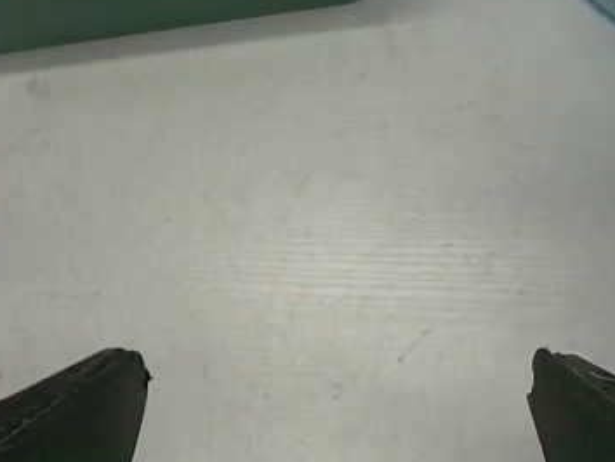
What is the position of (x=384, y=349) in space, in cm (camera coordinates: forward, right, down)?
(32.2, 3.7, 5.6)

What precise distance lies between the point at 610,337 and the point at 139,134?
266 millimetres

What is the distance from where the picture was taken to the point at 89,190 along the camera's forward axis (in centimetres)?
39.6

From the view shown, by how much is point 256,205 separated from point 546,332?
0.513 ft

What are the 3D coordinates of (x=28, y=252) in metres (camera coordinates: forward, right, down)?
(0.405, -0.162, 0.013)

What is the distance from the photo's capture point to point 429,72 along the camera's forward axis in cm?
33.5

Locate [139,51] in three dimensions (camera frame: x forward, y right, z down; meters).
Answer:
(0.398, -0.095, -0.103)

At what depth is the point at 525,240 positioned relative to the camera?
30.7 cm

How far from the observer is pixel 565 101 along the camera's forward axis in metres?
0.310

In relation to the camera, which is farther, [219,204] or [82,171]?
[82,171]

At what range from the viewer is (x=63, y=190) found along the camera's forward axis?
0.403 meters

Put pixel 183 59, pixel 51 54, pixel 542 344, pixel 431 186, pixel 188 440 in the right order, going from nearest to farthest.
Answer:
pixel 542 344 < pixel 431 186 < pixel 188 440 < pixel 183 59 < pixel 51 54

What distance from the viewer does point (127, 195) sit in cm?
38.7

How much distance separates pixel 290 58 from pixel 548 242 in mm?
163

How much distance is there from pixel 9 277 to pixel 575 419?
0.361m

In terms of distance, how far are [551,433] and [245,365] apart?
22.3 cm

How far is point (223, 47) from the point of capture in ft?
1.243

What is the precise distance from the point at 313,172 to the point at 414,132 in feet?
0.179

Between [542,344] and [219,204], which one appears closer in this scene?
[542,344]

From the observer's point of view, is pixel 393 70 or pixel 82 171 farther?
pixel 82 171

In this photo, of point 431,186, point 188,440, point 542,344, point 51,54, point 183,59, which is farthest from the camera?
point 51,54

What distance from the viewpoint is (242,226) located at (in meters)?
0.359

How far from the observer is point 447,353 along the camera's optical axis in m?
0.311
